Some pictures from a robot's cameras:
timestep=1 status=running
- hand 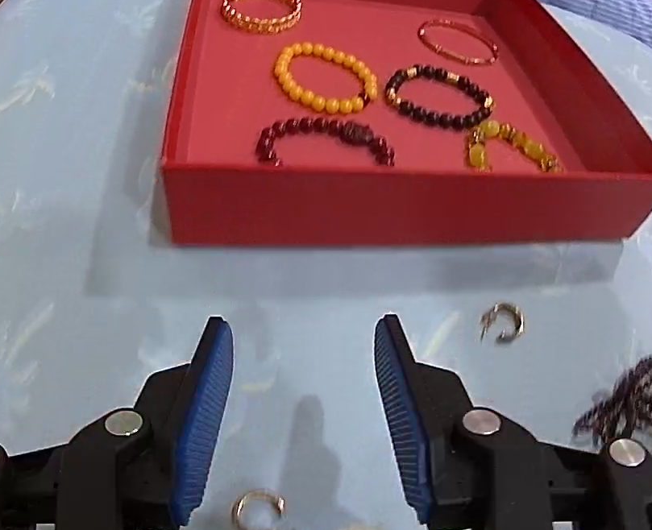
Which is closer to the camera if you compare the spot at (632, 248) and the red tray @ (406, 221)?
the red tray @ (406, 221)
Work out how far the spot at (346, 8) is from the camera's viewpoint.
333 millimetres
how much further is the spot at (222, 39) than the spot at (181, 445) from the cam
209 millimetres
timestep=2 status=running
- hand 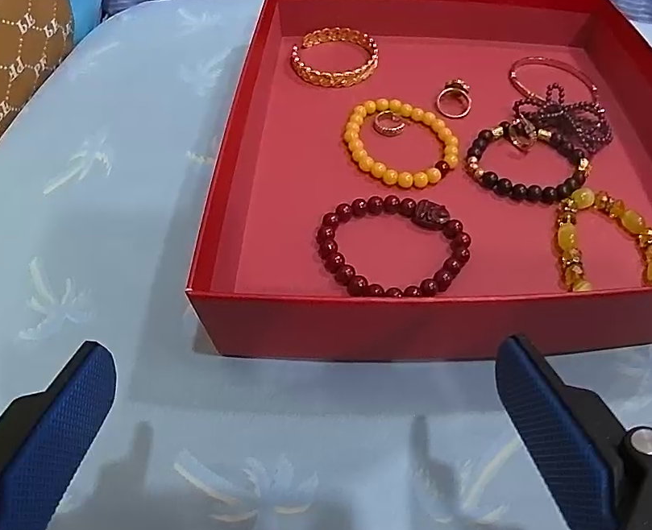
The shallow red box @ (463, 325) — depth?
160 millimetres
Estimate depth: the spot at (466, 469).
165 millimetres
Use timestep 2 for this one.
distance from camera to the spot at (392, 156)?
251 millimetres
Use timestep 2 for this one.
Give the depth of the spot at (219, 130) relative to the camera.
269 millimetres
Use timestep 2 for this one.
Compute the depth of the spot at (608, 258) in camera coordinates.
209 millimetres
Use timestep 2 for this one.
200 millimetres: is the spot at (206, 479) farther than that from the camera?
no
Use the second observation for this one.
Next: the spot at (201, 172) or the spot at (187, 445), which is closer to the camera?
the spot at (187, 445)
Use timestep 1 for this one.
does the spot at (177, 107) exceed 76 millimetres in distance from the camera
yes
